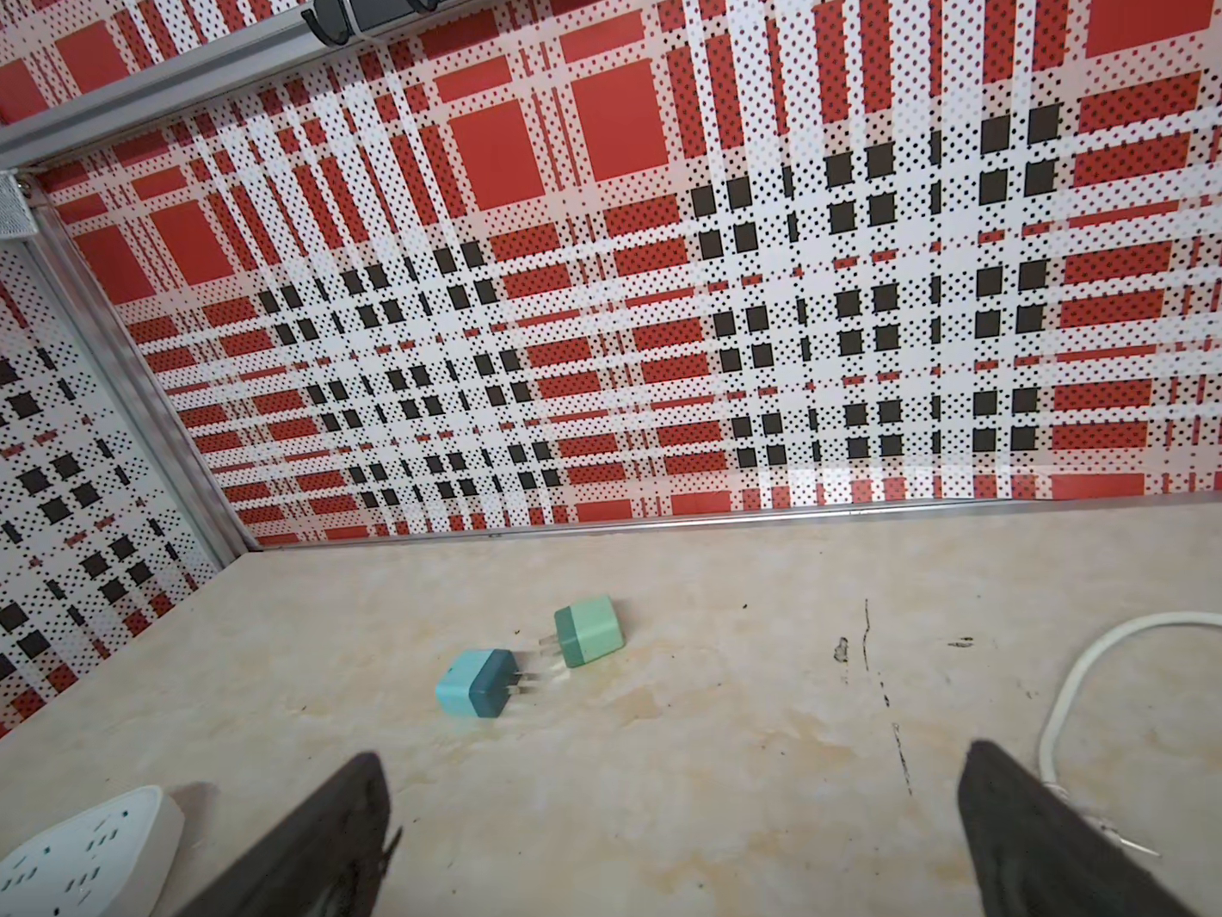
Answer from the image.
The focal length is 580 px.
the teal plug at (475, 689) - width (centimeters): 5.4
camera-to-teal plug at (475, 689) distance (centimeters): 40.2
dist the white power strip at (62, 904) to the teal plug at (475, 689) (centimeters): 23.6
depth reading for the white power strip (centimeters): 32.3
